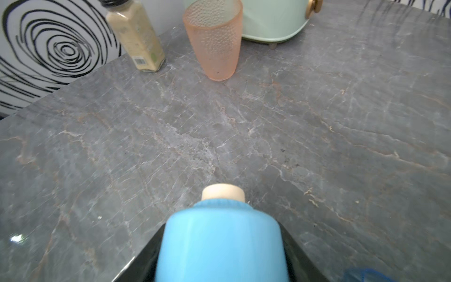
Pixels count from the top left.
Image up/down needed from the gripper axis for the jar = up
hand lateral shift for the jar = left by 12.5cm
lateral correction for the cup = left by 0.9cm
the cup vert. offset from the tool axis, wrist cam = up by 10.2cm
